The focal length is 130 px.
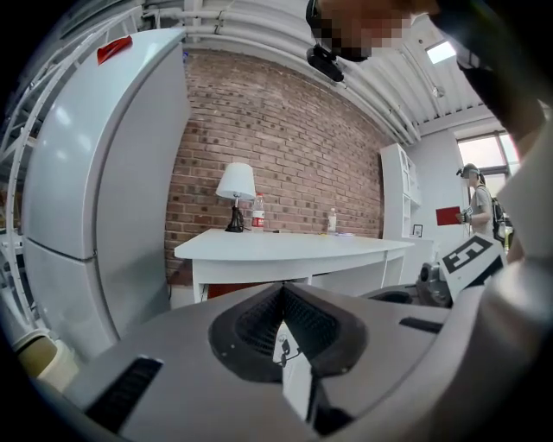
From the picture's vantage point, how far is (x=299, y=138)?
3.186 ft

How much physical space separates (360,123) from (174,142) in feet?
6.68

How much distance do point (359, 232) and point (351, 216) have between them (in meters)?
0.22

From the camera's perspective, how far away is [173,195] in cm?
66.2

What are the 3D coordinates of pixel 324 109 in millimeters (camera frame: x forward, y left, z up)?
(1086, -490, 1166)

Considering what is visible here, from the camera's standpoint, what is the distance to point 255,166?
2.776 feet

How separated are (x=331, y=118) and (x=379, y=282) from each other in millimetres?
1517

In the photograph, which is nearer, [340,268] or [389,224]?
[340,268]

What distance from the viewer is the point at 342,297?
71 millimetres

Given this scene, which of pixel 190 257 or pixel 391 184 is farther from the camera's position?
pixel 391 184

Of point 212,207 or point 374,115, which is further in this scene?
point 374,115

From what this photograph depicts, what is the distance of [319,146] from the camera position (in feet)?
3.43

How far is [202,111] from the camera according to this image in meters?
0.69

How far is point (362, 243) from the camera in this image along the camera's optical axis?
0.54 metres

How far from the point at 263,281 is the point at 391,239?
1.67 meters

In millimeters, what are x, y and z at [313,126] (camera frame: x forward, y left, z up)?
(1026, -324, 857)

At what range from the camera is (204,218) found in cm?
73.6

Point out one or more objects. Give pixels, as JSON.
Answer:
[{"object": "person", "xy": [478, 203]}, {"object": "desk", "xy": [284, 245]}]
